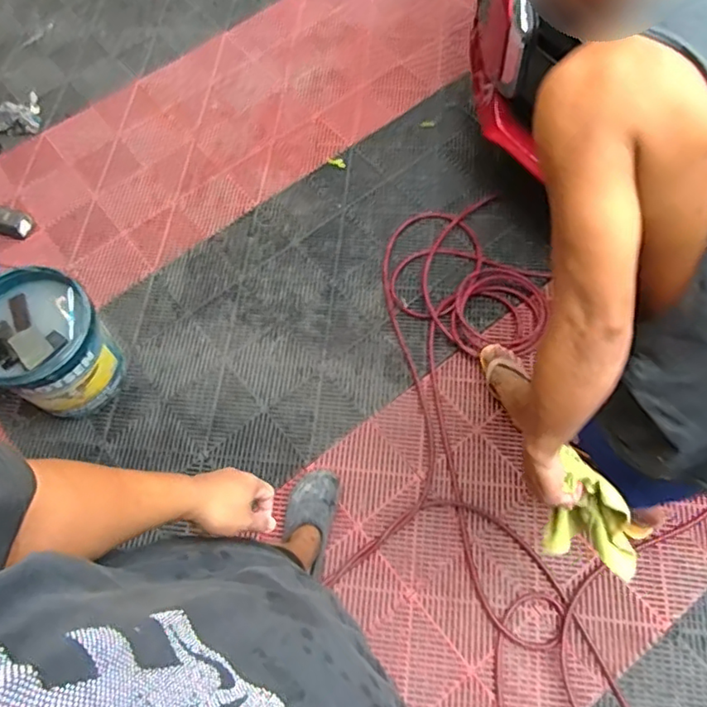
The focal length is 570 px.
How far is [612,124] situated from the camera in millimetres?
596

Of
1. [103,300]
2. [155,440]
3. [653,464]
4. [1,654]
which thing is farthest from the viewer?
[103,300]

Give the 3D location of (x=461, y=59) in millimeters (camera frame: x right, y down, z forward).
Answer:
(393, -1077, 2145)

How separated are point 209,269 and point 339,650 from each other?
152.2cm

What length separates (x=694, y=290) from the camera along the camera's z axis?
0.657m

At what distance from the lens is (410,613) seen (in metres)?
1.302

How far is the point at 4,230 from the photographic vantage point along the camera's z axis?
74.30 inches

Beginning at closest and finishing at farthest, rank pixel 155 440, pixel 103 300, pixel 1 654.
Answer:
pixel 1 654
pixel 155 440
pixel 103 300

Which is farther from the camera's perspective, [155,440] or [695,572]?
[155,440]

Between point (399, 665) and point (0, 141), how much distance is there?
2.194 m

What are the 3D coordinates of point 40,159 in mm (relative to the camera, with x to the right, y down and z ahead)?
(-1147, -711, 2065)

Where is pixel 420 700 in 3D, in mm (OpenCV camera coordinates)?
(145, 761, 1233)

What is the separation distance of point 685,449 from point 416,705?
86.4 centimetres

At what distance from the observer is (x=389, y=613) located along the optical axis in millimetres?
1307

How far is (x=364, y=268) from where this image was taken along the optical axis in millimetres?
1742

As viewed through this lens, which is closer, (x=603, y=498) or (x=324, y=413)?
(x=603, y=498)

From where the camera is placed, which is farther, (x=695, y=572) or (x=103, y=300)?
(x=103, y=300)

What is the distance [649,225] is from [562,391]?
206 millimetres

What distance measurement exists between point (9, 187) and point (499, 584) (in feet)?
6.786

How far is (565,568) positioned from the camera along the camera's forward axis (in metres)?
1.323

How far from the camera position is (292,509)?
1.361m

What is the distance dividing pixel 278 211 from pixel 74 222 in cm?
69.7

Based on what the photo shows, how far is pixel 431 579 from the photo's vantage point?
4.358 feet
